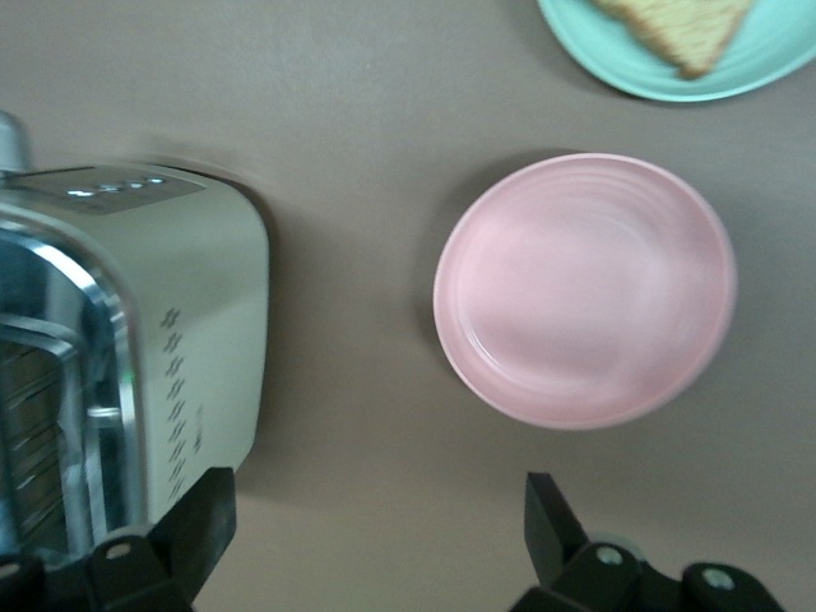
Is the pink plate seen at 584,290 most distant from the right or left edge of the photo?
Options: right | left
left
After a quarter turn to the left, which edge would the pink plate seen at 584,290 be closer to, the bottom or top?
Options: bottom | top
top
